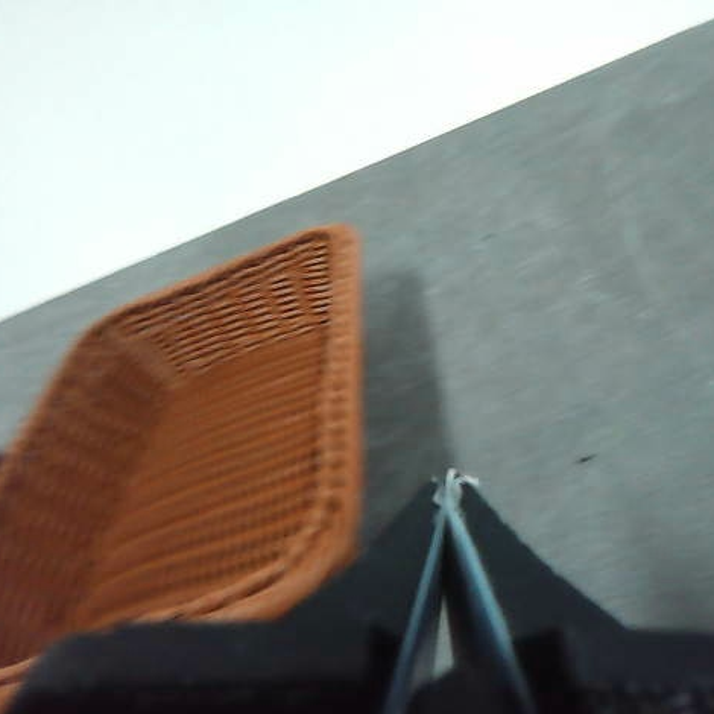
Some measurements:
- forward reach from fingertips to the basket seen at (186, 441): 0.23 m.
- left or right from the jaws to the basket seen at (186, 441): Left.
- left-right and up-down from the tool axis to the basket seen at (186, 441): 0.15 m to the left, then 0.11 m down.
